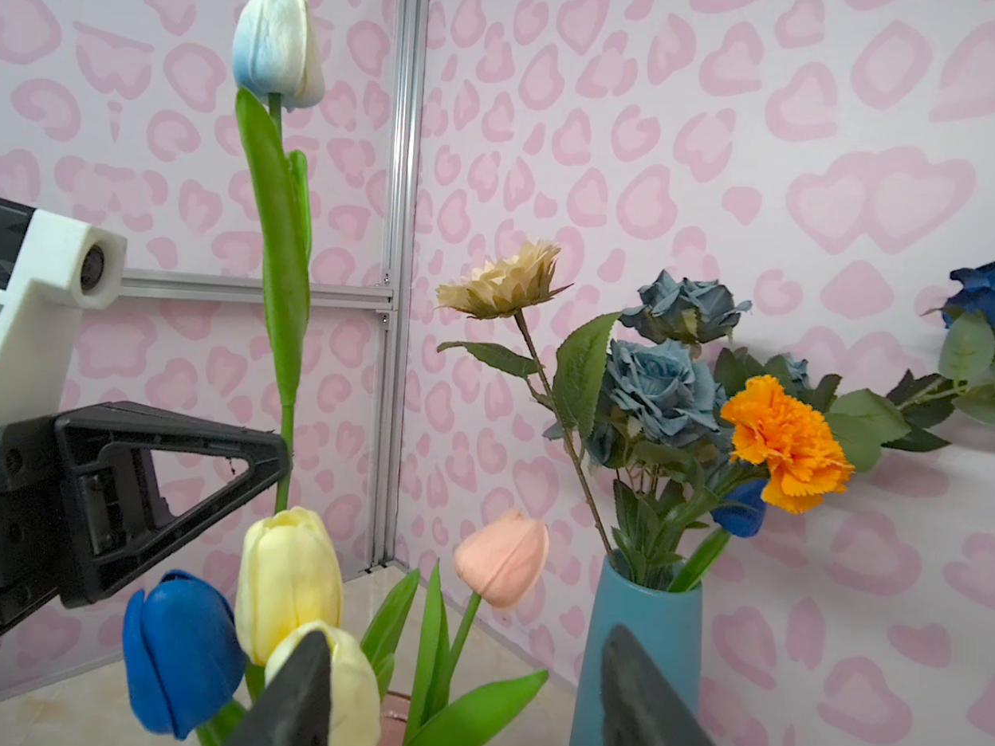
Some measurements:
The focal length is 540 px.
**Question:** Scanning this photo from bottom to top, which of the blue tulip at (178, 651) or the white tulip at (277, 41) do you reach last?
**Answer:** The white tulip

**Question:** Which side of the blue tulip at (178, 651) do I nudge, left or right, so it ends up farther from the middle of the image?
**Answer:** Right

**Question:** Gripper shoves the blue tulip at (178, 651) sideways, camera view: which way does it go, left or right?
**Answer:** Left

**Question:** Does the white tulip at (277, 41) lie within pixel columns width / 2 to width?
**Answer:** No

